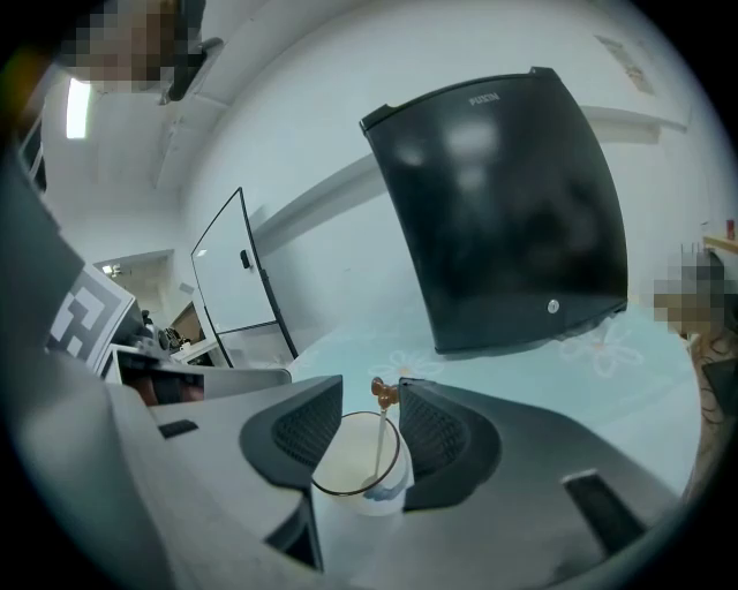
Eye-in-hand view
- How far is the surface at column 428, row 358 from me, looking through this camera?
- 337 mm
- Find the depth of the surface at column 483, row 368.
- 252 mm
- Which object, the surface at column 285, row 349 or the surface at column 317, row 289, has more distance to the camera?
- the surface at column 285, row 349
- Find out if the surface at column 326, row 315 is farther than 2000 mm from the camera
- no
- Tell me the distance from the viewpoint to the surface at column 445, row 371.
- 282 mm
